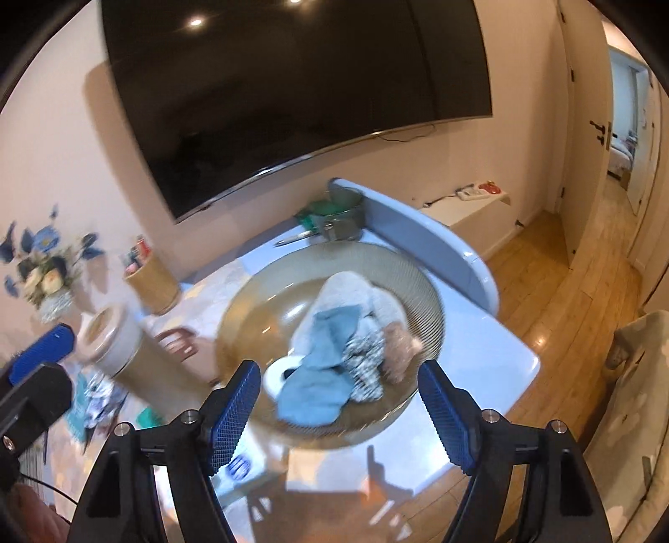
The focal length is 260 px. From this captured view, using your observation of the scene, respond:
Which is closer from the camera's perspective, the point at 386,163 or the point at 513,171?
the point at 386,163

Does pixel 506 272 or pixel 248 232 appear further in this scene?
pixel 506 272

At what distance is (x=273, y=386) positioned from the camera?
27.2cm

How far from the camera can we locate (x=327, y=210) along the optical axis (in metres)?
0.549

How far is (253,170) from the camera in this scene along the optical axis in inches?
15.59

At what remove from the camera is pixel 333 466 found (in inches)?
8.98

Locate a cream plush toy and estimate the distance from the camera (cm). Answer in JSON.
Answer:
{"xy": [347, 293], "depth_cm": 32.1}

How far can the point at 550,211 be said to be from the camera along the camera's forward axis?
5.034 ft

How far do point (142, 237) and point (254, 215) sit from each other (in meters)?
0.262

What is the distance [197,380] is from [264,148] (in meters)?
0.376

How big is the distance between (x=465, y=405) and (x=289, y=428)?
20.0 cm

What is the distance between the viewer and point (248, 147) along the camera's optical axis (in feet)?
1.202

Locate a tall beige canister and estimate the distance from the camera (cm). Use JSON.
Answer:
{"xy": [121, 351], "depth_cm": 15.5}

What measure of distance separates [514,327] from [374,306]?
3.601ft

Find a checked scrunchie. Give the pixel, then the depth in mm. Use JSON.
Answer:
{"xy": [366, 368], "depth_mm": 263}

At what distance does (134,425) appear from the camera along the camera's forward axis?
28.7 centimetres

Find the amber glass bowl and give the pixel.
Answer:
(251, 301)

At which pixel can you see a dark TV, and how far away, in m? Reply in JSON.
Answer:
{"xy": [293, 84], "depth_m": 0.330}

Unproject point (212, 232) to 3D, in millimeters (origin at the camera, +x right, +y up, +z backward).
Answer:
(-276, 141, -517)

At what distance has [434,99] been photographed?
1.533ft

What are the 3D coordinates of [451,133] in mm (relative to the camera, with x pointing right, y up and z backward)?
(388, 547, -679)

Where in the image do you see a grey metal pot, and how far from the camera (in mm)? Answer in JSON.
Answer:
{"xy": [343, 215], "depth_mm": 414}

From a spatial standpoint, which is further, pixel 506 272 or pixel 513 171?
pixel 506 272
